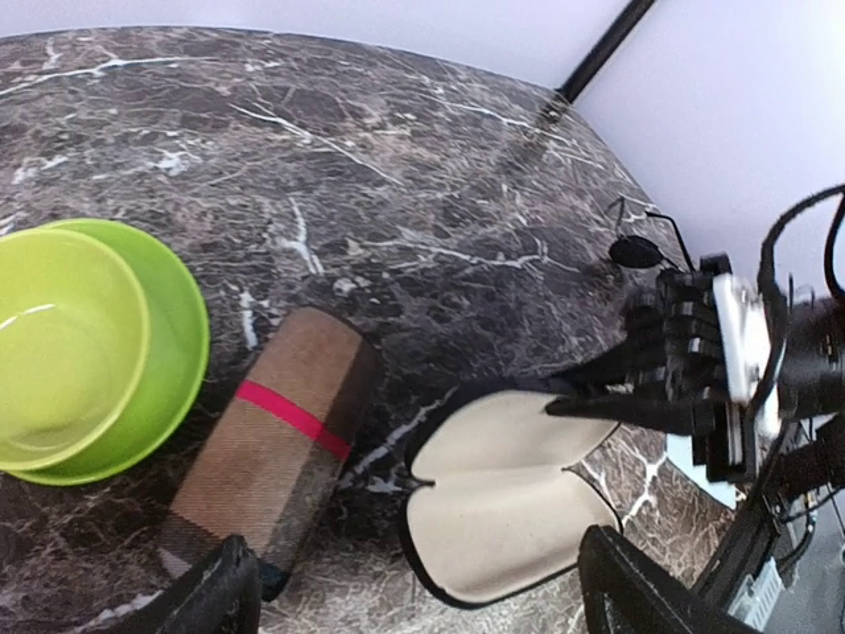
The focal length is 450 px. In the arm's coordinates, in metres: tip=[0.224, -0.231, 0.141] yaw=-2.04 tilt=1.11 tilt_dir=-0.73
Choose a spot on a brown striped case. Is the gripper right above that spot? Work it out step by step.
Brown striped case: at (259, 482)
Where the gripper would land: (297, 578)
Offset right in the image ≈ -0.027 m
Offset up in the image ≈ 0.037 m
Image right, in the arm's axes = (cos(yaw), sin(yaw)) = (cos(-2.04), sin(-2.04)) = (-0.452, -0.892)
Image up, in the arm's axes = (-sin(yaw), cos(yaw)) = (0.892, -0.452)
Move = offset right * image right + offset up * image up = -0.027 * (-0.452, -0.892) + 0.037 * (0.892, -0.452) = (0.045, 0.007) m
New position = tip + move = (0.224, -0.231) + (0.045, 0.007) = (0.269, -0.224) m
Distance to move = sqrt(0.045^2 + 0.007^2) = 0.046 m
Lined up (within 0.02 m)? 0.046 >= 0.02, so no
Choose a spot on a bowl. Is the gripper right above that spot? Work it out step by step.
Bowl: at (74, 313)
Where the gripper would land: (297, 578)
Offset right in the image ≈ -0.135 m
Offset up in the image ≈ 0.101 m
Image right, in the arm's axes = (cos(yaw), sin(yaw)) = (cos(-2.04), sin(-2.04)) = (-0.452, -0.892)
Image up, in the arm's axes = (-sin(yaw), cos(yaw)) = (0.892, -0.452)
Move = offset right * image right + offset up * image up = -0.135 * (-0.452, -0.892) + 0.101 * (0.892, -0.452) = (0.151, 0.075) m
New position = tip + move = (0.224, -0.231) + (0.151, 0.075) = (0.375, -0.156) m
Distance to move = sqrt(0.151^2 + 0.075^2) = 0.169 m
Lined up (within 0.02 m)? 0.169 >= 0.02, so no
